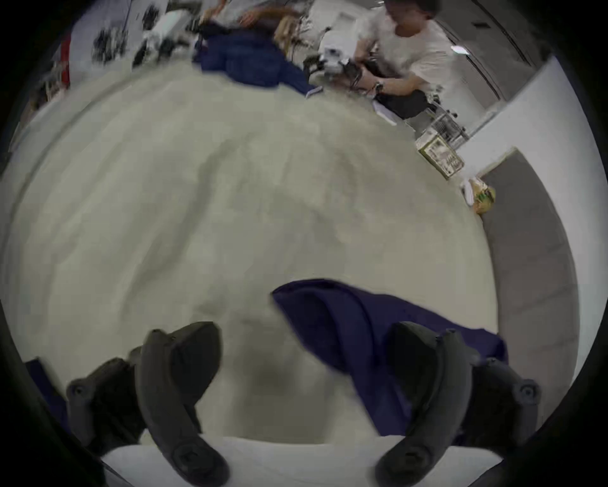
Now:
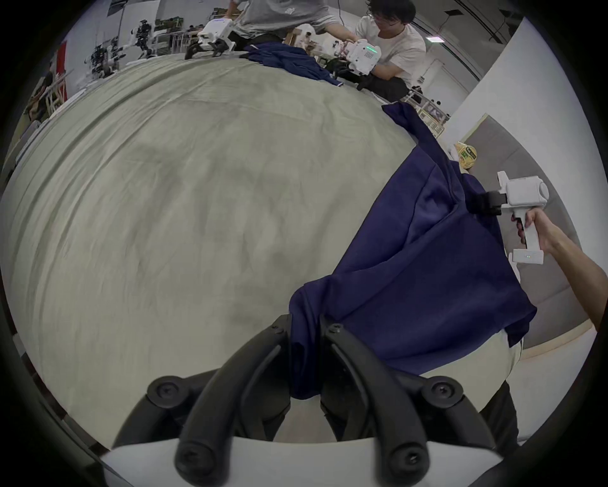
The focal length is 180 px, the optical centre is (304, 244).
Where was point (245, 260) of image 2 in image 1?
moved
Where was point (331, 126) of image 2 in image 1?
[160, 261]
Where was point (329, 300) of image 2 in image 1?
moved
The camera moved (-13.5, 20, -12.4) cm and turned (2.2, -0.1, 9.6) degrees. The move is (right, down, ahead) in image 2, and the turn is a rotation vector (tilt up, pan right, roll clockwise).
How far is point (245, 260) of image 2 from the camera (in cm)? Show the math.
Match in image 1: it moved, so can't triangulate
Depth ≈ 10.6 cm
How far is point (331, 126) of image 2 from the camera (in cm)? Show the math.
Match in image 1: (160, 261)
Lens distortion: too large to triangulate
Depth ≈ 22.1 cm
